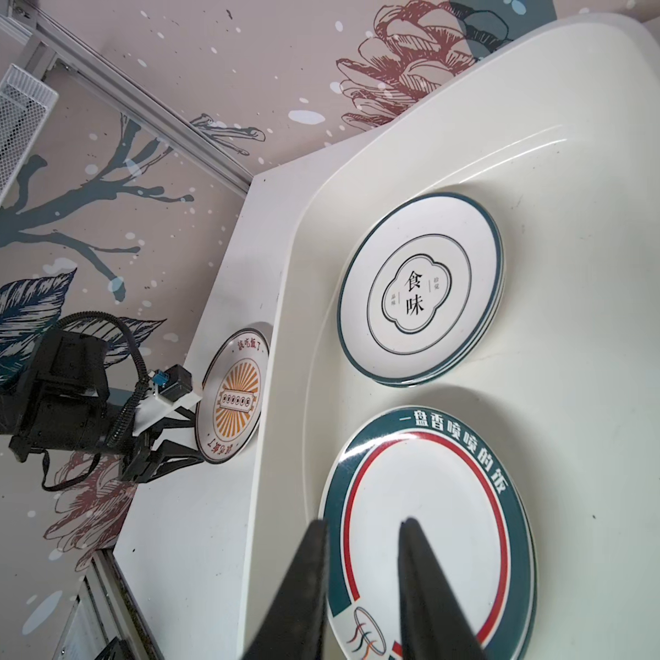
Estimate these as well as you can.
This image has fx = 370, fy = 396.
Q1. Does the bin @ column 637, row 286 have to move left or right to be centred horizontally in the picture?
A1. left

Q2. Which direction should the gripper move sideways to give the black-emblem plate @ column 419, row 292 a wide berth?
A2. left

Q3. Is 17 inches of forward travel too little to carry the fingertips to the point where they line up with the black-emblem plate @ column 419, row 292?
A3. No

